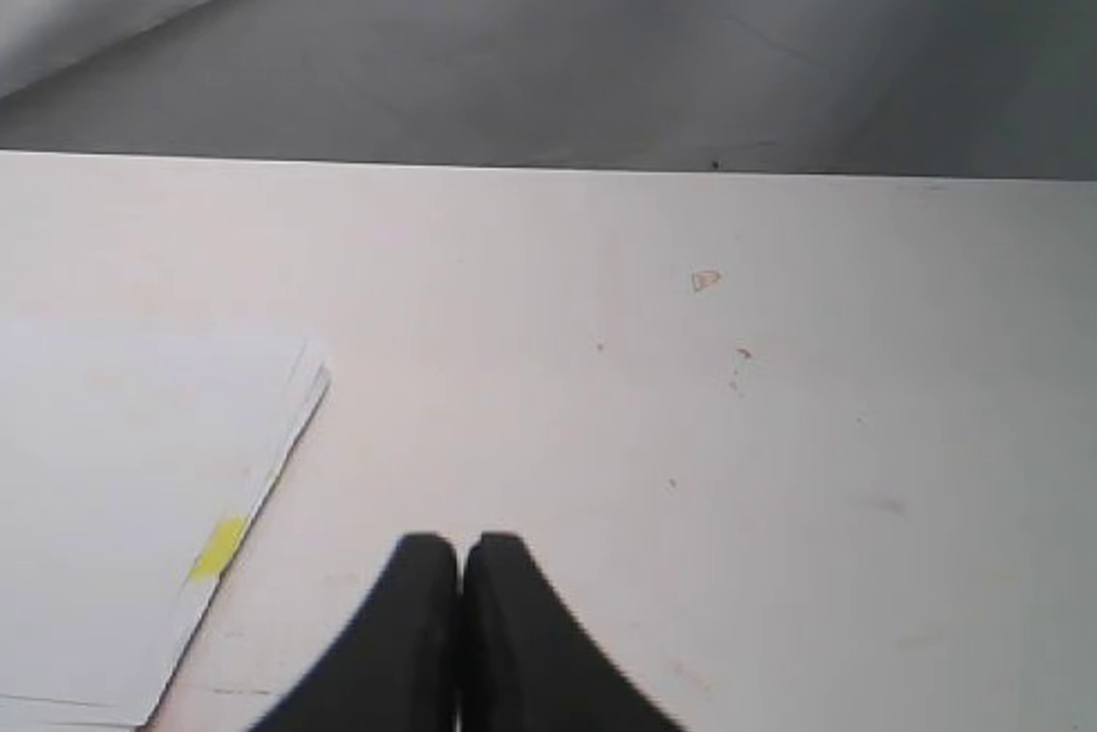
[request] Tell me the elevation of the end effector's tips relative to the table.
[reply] The tips are 17.0 cm up.
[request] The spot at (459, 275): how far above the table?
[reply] It's 0.0 cm up.
